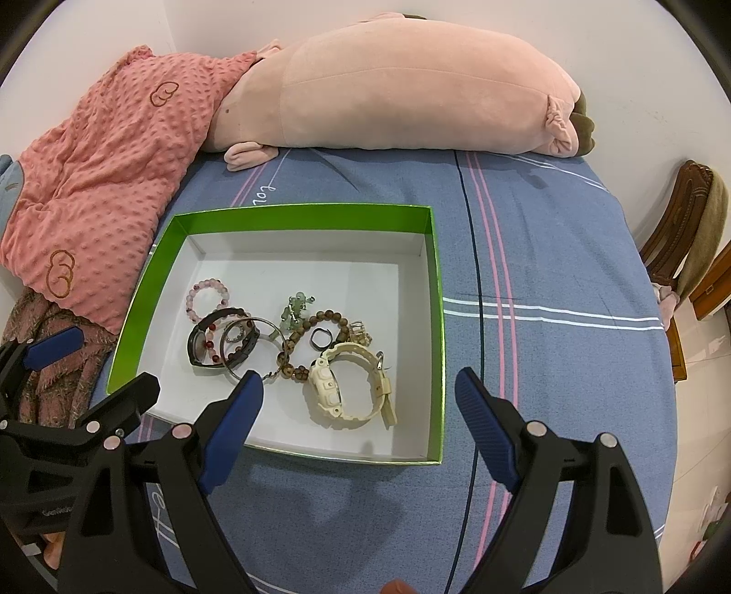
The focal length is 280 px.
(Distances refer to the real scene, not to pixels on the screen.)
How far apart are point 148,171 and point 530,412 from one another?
0.591m

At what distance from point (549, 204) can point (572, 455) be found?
0.403 meters

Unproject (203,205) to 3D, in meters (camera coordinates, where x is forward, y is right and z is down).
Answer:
(0.371, -0.244, -0.144)

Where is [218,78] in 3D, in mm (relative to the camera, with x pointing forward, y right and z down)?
(328, -246, -380)

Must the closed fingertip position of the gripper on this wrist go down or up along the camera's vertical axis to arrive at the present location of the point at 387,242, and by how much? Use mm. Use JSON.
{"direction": "up", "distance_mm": 92}

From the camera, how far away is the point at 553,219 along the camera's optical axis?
324 mm

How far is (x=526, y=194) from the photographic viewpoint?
1.147 ft

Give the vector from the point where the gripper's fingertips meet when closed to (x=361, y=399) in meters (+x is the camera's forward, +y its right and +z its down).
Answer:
(0.101, -0.001, 0.050)

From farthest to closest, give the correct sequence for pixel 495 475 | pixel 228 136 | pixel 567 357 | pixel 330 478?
pixel 228 136 → pixel 567 357 → pixel 330 478 → pixel 495 475

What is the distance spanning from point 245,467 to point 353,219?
0.250m

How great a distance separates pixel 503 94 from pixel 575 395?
0.393 metres

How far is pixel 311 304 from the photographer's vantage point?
10.91 inches

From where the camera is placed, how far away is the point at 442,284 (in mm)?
284

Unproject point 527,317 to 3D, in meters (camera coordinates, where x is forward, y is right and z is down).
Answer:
(0.259, 0.175, 0.020)

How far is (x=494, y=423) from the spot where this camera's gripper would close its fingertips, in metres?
0.066

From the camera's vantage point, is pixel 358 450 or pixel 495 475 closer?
pixel 495 475

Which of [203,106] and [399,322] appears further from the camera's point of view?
[203,106]

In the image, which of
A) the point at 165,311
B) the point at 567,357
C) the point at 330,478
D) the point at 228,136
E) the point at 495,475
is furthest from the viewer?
the point at 228,136

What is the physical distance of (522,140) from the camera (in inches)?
13.02

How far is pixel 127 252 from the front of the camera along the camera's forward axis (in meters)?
0.275

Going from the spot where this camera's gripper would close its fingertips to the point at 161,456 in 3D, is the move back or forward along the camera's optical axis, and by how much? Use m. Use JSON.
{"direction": "back", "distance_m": 0.071}

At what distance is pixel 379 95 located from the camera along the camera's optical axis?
31.0 centimetres

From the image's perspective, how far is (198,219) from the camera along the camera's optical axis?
262 mm

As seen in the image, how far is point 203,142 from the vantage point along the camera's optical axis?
40.0 centimetres

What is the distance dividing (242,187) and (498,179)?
393mm

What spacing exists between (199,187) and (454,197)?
1.326 ft

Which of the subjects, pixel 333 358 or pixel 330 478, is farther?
pixel 333 358
